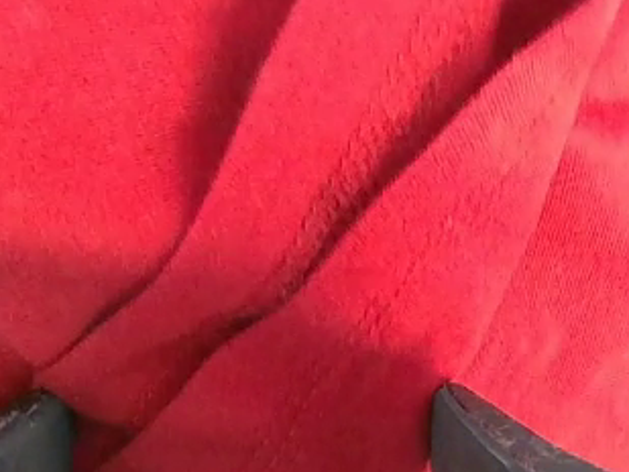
Relative to the camera, the spot at pixel (601, 41) sits at a depth of 142 millimeters.
Of the spot at pixel (623, 104) and the spot at pixel (165, 35), the camera is farther from the spot at pixel (623, 104).
Relative to the camera, the spot at pixel (271, 74) sits at a depth of 132 millimeters.
The straight-line distance between the spot at pixel (623, 104) and the spot at pixel (302, 434) is 87 millimeters.
The depth of the spot at pixel (294, 228) is 134 millimeters.
The z-distance from the camera to the spot at pixel (302, 434) is 140 millimeters.
Measured in 3D, the distance from the spot at pixel (165, 35) to the spot at pixel (271, 74) is 19 millimeters.
From the viewpoint of this photo, the spot at pixel (94, 45) is 130 millimeters away.
